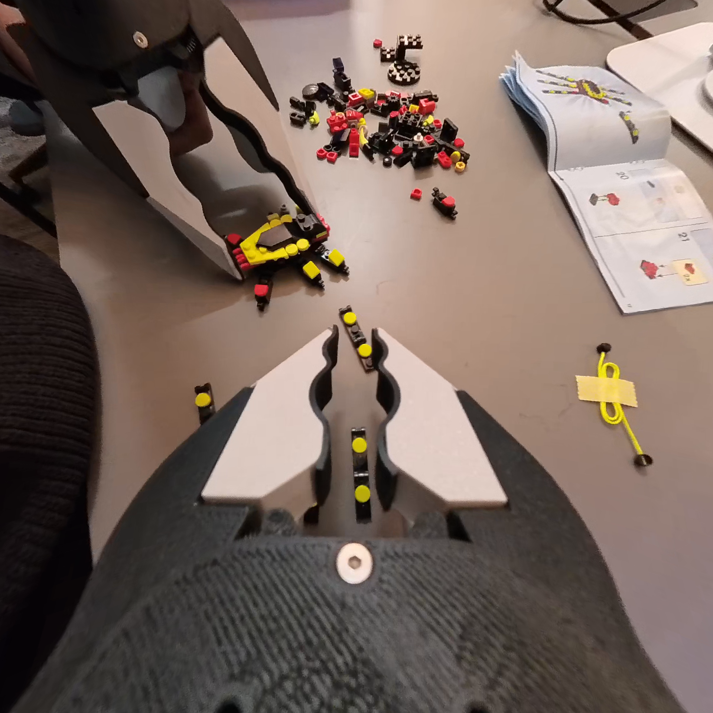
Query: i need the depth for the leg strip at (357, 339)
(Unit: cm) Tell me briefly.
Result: The depth is 18.8 cm.
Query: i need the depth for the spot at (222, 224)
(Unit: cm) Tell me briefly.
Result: The depth is 22.6 cm.
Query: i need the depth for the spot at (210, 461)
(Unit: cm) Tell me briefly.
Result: The depth is 7.1 cm.
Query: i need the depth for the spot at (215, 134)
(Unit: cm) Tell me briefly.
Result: The depth is 26.0 cm.
